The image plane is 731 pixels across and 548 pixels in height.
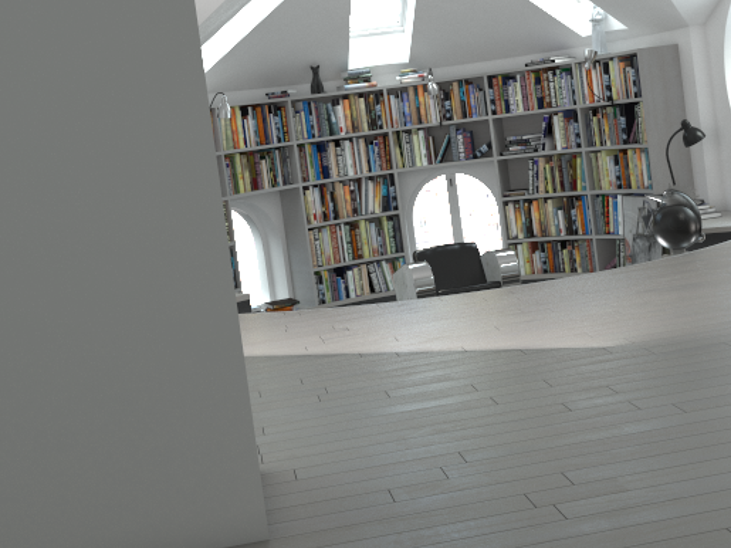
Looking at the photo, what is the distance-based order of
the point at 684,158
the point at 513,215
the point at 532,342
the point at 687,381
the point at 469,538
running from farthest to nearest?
the point at 513,215
the point at 684,158
the point at 532,342
the point at 687,381
the point at 469,538

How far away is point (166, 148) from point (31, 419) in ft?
2.53

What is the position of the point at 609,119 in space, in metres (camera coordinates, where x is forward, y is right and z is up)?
(10.60, 2.08, 1.31)

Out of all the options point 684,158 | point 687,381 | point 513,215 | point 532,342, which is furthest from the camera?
point 513,215

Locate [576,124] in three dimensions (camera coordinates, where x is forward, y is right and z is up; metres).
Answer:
(10.95, 1.86, 1.32)

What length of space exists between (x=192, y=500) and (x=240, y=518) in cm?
14

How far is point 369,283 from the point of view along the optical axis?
11.7 m

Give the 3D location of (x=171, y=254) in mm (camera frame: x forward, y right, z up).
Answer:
(3284, -502, 51)

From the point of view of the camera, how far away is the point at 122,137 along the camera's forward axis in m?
3.24

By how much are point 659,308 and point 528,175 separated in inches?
227

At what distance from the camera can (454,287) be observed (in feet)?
32.0

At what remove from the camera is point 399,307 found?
23.3 feet

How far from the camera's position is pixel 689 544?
2.92 meters

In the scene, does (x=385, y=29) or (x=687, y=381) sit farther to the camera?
(x=385, y=29)

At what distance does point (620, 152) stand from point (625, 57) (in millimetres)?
806

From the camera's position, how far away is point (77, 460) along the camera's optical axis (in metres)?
3.31

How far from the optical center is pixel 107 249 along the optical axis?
326 cm

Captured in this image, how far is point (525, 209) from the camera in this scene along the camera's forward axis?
1138 centimetres

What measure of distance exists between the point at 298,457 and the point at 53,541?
3.42ft

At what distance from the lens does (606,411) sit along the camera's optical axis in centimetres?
421

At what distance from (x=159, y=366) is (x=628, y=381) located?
6.47ft

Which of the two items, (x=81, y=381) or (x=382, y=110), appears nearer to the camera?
(x=81, y=381)
